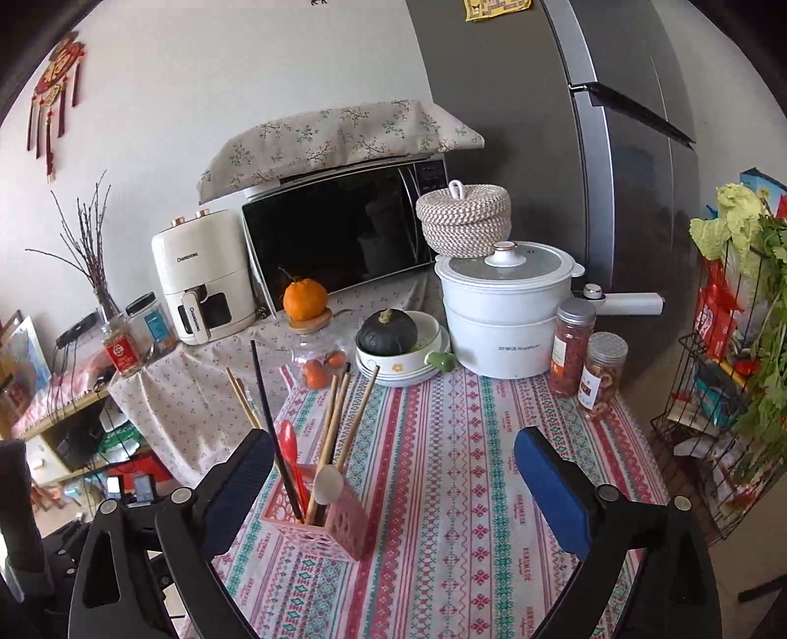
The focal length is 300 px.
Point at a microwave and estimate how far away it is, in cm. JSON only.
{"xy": [345, 227], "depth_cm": 58.2}
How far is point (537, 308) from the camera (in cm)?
38.4
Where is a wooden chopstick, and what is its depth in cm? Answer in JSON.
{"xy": [348, 445], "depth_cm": 26.2}
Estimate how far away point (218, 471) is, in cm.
7.6
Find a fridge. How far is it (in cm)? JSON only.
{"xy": [589, 123], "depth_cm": 35.9}
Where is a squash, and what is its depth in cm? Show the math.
Location: (386, 334)
Edges: (358, 332), (417, 332)
Span in pixels = 417 − 358 = 59 px
Physical span ≈ 10.0 cm
Distance = focal length × physical span / span in pixels = 300 × 10.0 / 59 = 50.8 cm
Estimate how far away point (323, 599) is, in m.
0.230
